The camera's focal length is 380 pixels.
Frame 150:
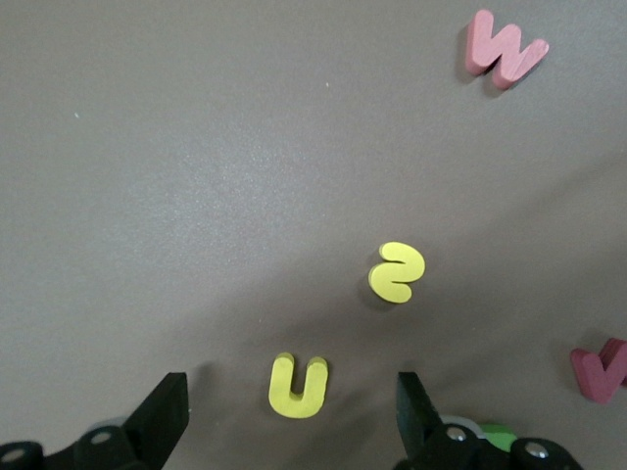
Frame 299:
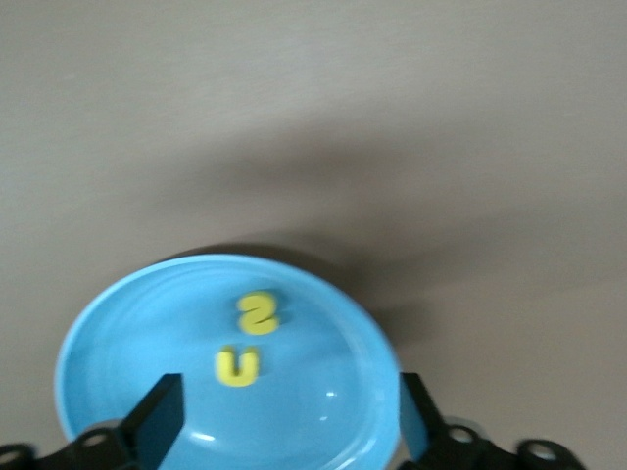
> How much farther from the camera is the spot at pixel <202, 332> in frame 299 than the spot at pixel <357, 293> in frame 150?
5.5 centimetres
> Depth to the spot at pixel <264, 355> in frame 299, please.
22.6 centimetres
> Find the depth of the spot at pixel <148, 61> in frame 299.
18.2 centimetres
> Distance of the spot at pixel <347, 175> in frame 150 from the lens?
16.7 centimetres
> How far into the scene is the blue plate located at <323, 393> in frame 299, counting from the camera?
23.2 centimetres
